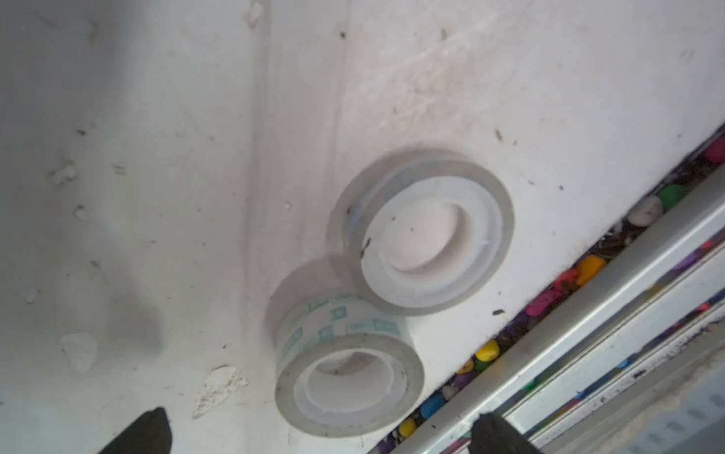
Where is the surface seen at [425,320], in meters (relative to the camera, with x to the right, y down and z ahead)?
(0.021, 0.031, 0.121)

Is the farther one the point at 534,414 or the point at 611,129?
the point at 534,414

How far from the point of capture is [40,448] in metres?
0.113

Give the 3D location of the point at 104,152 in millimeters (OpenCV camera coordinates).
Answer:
(-61, -16, 73)

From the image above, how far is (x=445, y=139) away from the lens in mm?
91

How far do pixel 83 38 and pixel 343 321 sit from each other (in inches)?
3.41

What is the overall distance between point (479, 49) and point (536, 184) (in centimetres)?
4.1

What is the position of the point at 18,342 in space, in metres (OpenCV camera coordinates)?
(-0.107, 0.033, 0.091)

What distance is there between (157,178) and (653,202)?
0.556 ft

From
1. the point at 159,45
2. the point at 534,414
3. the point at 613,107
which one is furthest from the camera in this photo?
the point at 534,414

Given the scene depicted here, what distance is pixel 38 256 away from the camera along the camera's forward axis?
81 millimetres

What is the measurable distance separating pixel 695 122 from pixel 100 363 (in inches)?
7.53

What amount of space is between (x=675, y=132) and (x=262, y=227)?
11.8 centimetres

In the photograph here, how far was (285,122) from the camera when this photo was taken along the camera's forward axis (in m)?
0.080

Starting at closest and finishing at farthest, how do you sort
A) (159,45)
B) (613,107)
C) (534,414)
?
(159,45) < (613,107) < (534,414)

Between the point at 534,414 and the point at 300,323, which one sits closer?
the point at 300,323

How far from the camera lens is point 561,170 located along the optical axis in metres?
0.103

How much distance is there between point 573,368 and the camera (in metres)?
0.156

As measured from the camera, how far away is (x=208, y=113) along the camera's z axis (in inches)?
2.95

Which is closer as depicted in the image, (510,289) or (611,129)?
(611,129)

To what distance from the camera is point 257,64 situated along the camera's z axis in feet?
0.239

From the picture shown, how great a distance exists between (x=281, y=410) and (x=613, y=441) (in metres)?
0.175

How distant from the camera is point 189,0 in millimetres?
65
